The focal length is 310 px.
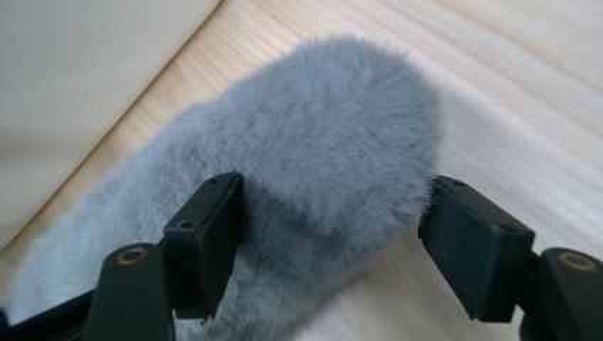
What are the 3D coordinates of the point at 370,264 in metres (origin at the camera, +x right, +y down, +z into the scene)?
(0.030, 0.040, 0.131)

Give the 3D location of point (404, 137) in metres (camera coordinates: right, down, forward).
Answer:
(0.028, -0.009, 0.083)

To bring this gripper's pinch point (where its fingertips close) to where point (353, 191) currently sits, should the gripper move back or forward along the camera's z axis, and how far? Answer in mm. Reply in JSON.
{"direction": "back", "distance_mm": 28}

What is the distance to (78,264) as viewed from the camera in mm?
100

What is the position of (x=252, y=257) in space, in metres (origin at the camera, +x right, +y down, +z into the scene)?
(-0.014, 0.026, 0.092)

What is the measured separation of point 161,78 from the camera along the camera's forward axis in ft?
0.65

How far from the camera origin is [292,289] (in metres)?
0.11

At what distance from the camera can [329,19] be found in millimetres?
168

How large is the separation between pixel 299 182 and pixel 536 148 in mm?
100

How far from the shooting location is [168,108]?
19.0cm

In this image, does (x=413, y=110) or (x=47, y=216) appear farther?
(x=47, y=216)

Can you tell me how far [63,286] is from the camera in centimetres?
9.9

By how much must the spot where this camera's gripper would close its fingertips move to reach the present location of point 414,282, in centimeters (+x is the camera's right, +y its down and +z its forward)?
(3.7, 3.6, 1.1)

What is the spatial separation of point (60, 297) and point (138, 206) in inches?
1.51

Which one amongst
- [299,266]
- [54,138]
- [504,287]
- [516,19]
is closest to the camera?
[504,287]

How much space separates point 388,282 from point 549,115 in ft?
0.30

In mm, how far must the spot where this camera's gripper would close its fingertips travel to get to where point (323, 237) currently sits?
29

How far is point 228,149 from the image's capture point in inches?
3.82

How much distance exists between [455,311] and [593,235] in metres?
0.06

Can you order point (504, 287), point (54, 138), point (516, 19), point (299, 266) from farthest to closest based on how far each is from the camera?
point (54, 138) → point (516, 19) → point (299, 266) → point (504, 287)

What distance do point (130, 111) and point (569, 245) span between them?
0.24m

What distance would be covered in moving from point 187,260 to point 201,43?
0.549 ft

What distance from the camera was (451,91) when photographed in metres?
0.14

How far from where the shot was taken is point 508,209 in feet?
0.39

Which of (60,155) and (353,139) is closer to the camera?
(353,139)

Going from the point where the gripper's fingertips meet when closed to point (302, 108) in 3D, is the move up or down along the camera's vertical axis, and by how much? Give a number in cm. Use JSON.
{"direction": "up", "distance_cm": 2.7}

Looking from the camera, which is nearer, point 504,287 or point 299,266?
point 504,287
